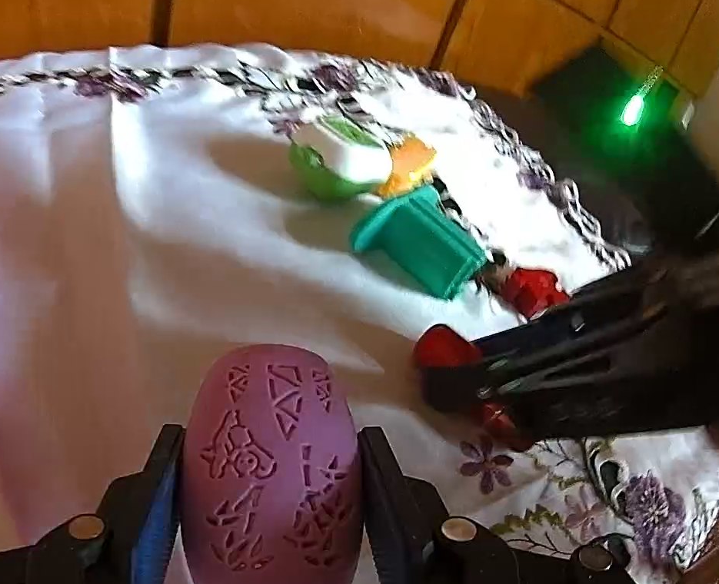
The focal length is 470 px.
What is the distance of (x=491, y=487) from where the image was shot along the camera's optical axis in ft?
0.614

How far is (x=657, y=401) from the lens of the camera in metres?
0.105

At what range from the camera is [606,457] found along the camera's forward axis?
0.221 meters

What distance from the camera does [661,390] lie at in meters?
0.103

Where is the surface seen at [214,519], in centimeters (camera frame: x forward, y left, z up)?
(8.3, 2.7, -4.5)

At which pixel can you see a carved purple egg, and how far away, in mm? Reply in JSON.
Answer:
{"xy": [270, 499], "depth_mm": 85}

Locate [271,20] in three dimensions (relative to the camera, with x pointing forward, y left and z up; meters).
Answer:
(0.466, 0.085, 0.309)

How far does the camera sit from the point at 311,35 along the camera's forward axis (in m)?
0.505

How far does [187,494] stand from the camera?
0.088 meters

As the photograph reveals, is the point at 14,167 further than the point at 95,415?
Yes

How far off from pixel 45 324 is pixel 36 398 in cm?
3.6

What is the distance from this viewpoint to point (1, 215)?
0.189m

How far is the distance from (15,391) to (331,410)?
0.409ft

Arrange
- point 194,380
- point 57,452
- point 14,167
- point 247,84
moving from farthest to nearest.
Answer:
point 247,84 > point 14,167 > point 194,380 > point 57,452

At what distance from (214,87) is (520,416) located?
1.087 feet

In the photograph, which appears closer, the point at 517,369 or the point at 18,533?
the point at 18,533

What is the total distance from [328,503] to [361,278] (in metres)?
0.168

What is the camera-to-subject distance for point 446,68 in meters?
0.638
